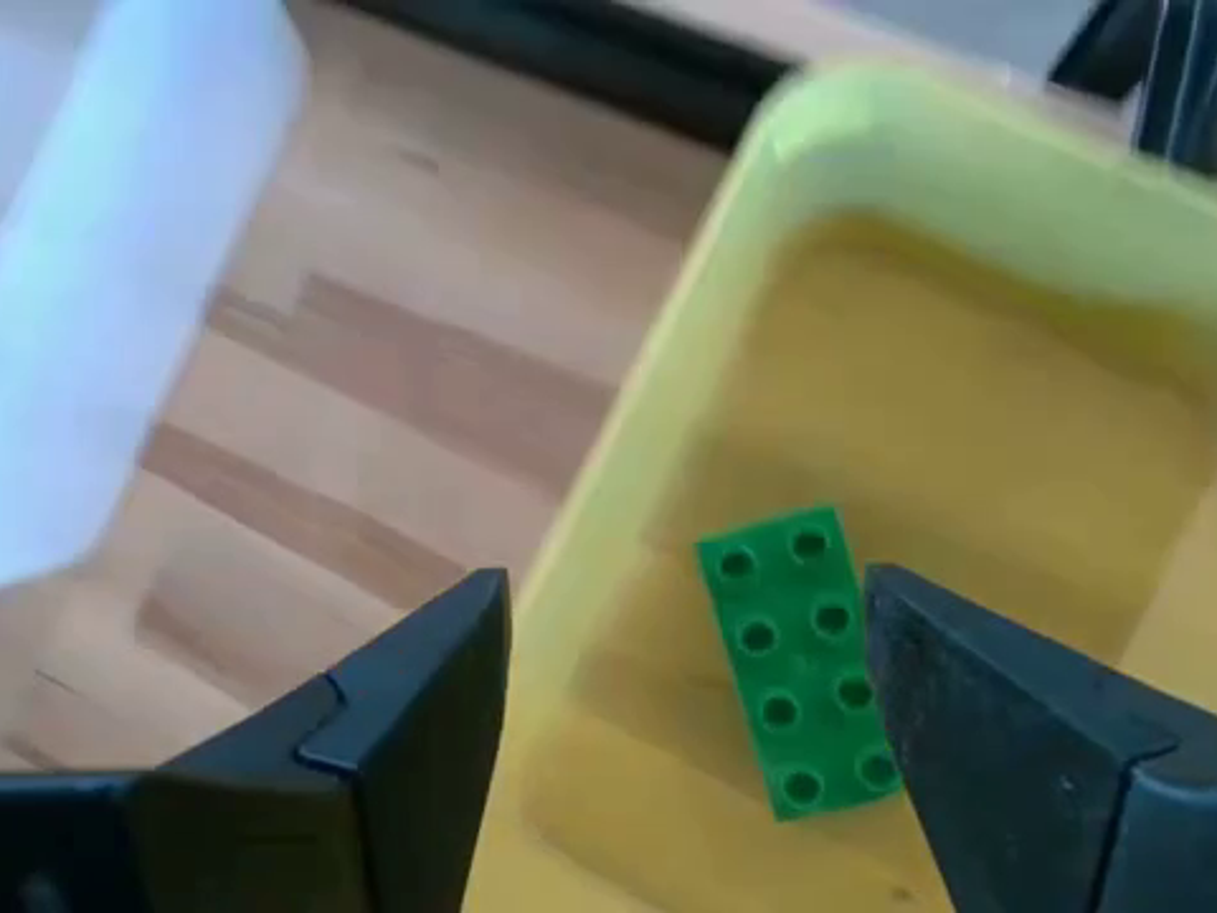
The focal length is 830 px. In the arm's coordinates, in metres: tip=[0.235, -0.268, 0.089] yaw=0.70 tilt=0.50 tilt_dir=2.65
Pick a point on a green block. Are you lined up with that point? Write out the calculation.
Green block: at (779, 566)
Going straight down, the gripper lands at: (730, 577)
Gap right in the image ≈ 0.010 m
Gap up in the image ≈ 0.003 m
Image right, in the arm's axes = (cos(yaw), sin(yaw)) = (cos(0.70), sin(0.70)) = (0.765, 0.644)
Image up, in the arm's axes = (-sin(yaw), cos(yaw)) = (-0.644, 0.765)
Move = gap right × image right + gap up × image up = 0.010 × (0.765, 0.644) + 0.003 × (-0.644, 0.765) = (0.006, 0.009) m
Target = tip + move = (0.235, -0.268) + (0.006, 0.009) = (0.241, -0.259) m
Distance to move = √(0.006² + 0.009²) = 0.011 m
Lined up (within 0.02 m)? 0.011 < 0.02, so yes
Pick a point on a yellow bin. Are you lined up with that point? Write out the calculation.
Yellow bin: at (997, 346)
Going straight down, the gripper lands at: (730, 577)
Gap right in the image ≈ 0.061 m
Gap up in the image ≈ 0.054 m
Image right, in the arm's axes = (cos(yaw), sin(yaw)) = (cos(0.70), sin(0.70)) = (0.765, 0.644)
Image up, in the arm's axes = (-sin(yaw), cos(yaw)) = (-0.644, 0.765)
Move = gap right × image right + gap up × image up = 0.061 × (0.765, 0.644) + 0.054 × (-0.644, 0.765) = (0.012, 0.081) m
Target = tip + move = (0.235, -0.268) + (0.012, 0.081) = (0.247, -0.187) m
Distance to move = √(0.012² + 0.081²) = 0.082 m
Lined up (within 0.02 m)? 0.082 ≥ 0.02, so no
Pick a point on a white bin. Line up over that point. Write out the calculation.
White bin: at (90, 105)
Going straight down, the gripper lands at: (730, 577)
Gap right in the image ≈ -0.123 m
Gap up in the image ≈ 0.093 m
Image right, in the arm's axes = (cos(yaw), sin(yaw)) = (cos(0.70), sin(0.70)) = (0.765, 0.644)
Image up, in the arm's axes = (-sin(yaw), cos(yaw)) = (-0.644, 0.765)
Move = gap right × image right + gap up × image up = -0.123 × (0.765, 0.644) + 0.093 × (-0.644, 0.765) = (-0.154, -0.008) m
Target = tip + move = (0.235, -0.268) + (-0.154, -0.008) = (0.081, -0.276) m
Distance to move = √((-0.154)² + (-0.008)²) = 0.154 m
Lined up before the move (within 0.02 m)? 0.154 ≥ 0.02, so no
